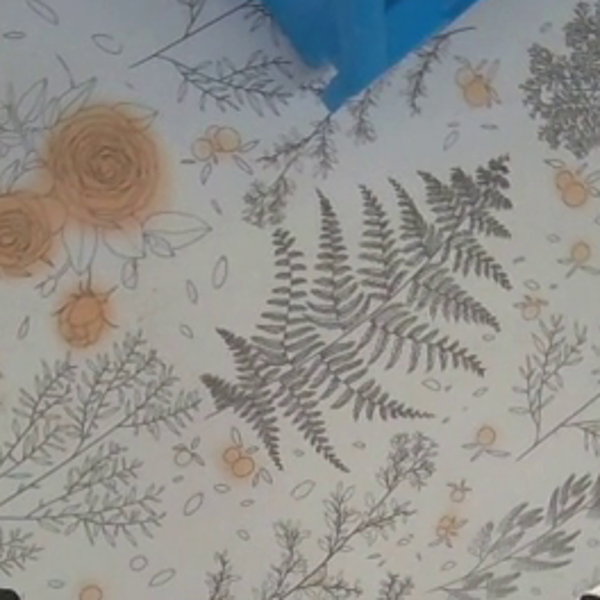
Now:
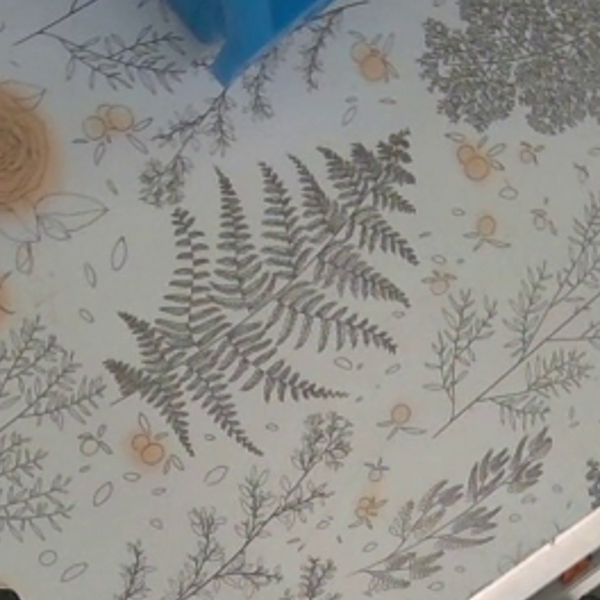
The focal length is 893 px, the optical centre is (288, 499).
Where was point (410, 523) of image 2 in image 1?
[489, 544]
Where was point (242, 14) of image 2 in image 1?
[357, 44]
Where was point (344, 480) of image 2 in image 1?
[426, 499]
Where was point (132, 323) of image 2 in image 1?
[230, 340]
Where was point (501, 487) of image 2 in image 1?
[581, 512]
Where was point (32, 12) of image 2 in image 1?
[149, 36]
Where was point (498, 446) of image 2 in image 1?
[581, 471]
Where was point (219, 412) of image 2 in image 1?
[309, 428]
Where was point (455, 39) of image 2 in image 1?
[560, 66]
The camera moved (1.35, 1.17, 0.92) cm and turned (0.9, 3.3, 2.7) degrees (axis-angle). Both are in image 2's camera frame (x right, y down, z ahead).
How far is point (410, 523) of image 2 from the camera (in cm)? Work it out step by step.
In image 1: (489, 544)
Lens distortion: small
Without the rotation = (489, 544) rotated by (-0.9, -3.3, -2.7) degrees = (438, 549)
Parallax in x = 438 − 410 = 28 px
Pixels from centre = 438 − 288 = 150 px
Depth = (focal length × move right − pixels from centre × move ahead) ÷ parallax = (893 × 1.35 − 150 × 0.92) ÷ 28 = (1205.55 − 138) ÷ 28 = 1067.55 ÷ 28 = 38.1 cm
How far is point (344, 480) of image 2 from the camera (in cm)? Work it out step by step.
In image 1: (426, 499)
Lens distortion: small
Without the rotation = (426, 499) rotated by (-0.9, -3.3, -2.7) degrees = (374, 508)
Parallax in x = 374 − 344 = 30 px
Pixels from centre = 374 − 288 = 86 px
Depth = (focal length × move right − pixels from centre × move ahead) ÷ parallax = (893 × 1.35 − 86 × 0.92) ÷ 30 = (1205.55 − 79.12) ÷ 30 = 1126.43 ÷ 30 = 37.5 cm
